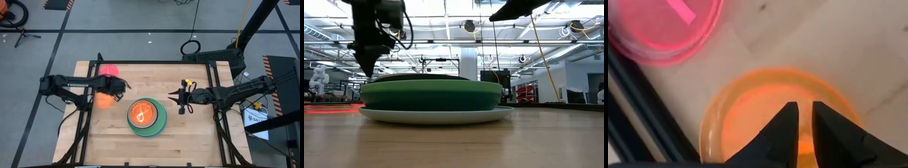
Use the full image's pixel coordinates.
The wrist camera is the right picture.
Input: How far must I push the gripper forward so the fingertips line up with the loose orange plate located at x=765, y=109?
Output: 10.3 centimetres.
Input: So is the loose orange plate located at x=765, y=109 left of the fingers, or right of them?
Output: That's left.
